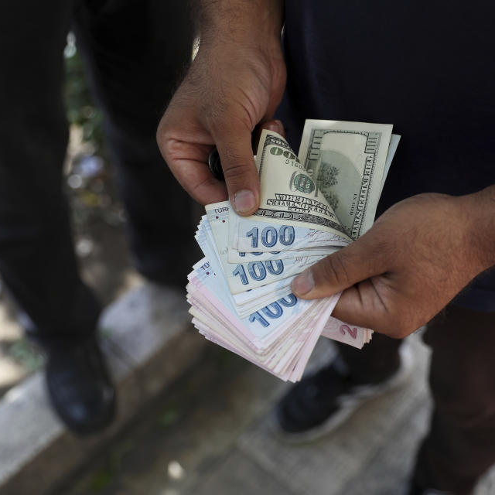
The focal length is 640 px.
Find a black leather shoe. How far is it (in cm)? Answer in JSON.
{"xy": [80, 385], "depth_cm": 93.6}
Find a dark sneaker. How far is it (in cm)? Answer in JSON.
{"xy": [329, 399], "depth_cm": 102.2}
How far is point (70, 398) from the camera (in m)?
0.925
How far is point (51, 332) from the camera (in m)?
0.930
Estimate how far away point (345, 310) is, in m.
0.576
